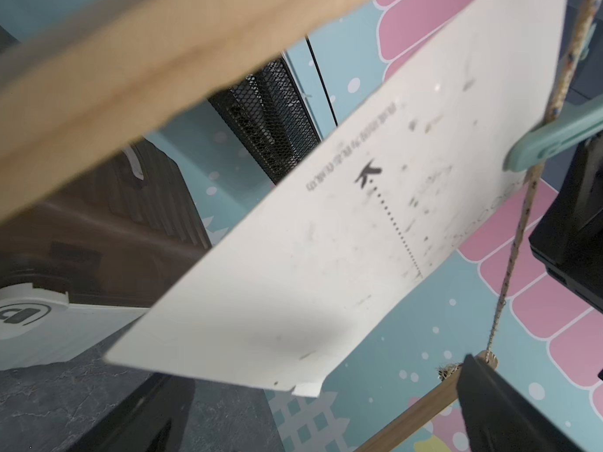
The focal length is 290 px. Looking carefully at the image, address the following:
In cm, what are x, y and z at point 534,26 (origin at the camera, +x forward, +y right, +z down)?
(7.1, 6.2, -5.0)

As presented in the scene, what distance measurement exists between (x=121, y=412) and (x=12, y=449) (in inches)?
13.90

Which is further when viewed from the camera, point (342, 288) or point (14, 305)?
point (14, 305)

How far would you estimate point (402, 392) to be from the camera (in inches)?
28.18

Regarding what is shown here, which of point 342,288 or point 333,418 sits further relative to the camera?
point 333,418

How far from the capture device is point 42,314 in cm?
23.8

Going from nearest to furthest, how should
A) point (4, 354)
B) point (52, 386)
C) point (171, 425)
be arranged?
point (171, 425), point (4, 354), point (52, 386)

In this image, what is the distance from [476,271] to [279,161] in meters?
0.65

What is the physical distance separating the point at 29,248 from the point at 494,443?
0.832 feet

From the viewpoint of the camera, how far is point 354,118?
63mm

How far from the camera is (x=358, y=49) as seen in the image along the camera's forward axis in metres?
0.51

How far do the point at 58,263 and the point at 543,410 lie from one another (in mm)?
854

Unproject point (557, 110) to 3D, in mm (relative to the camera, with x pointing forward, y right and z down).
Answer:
(96, 91, -39)

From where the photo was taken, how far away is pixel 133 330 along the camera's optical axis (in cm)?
6.6

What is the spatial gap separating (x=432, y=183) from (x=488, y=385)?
0.181ft

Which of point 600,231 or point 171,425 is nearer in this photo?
point 171,425

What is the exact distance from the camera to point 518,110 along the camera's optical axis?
89mm

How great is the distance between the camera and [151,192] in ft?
1.03

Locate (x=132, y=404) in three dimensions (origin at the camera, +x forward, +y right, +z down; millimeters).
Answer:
(77, -41, 41)

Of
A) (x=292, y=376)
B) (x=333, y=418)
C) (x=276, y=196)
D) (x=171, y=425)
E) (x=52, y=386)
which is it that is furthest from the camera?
(x=333, y=418)

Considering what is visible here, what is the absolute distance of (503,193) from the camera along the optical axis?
121mm

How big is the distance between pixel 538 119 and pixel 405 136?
66mm

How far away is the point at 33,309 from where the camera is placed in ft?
0.75
